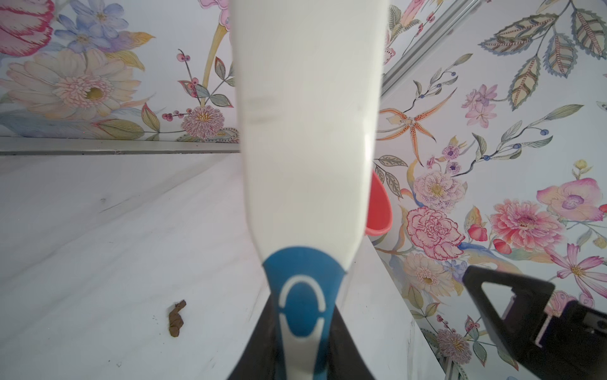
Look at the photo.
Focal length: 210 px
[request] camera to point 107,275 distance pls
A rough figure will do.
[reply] 11 in or so.
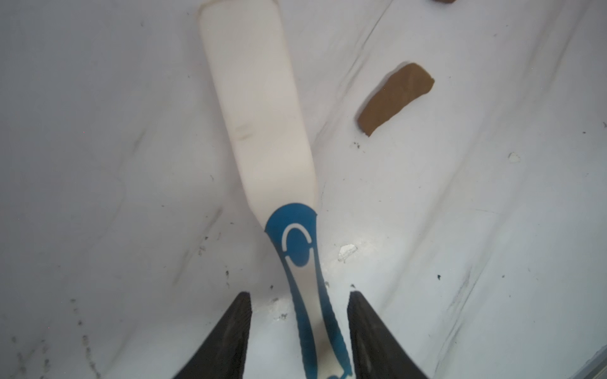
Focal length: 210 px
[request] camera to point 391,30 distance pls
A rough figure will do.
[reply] 5 in or so.
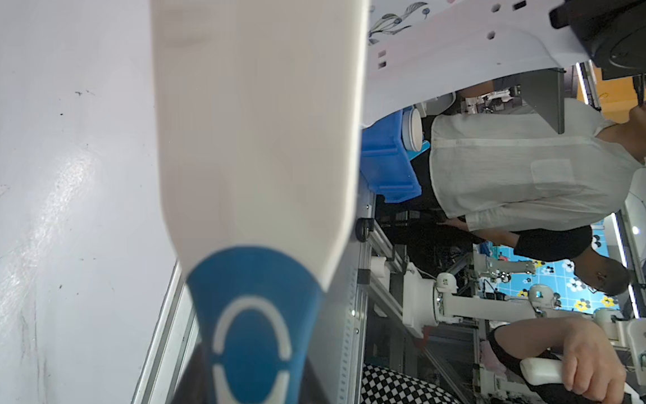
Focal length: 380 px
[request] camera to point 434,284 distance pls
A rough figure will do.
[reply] 43 in or so.
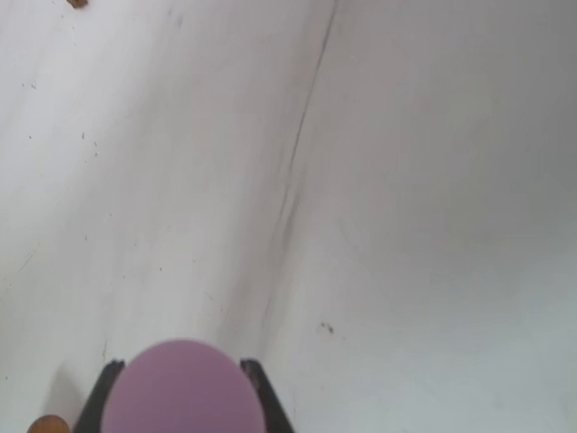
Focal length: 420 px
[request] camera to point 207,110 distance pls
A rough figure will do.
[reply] 7 in or so.
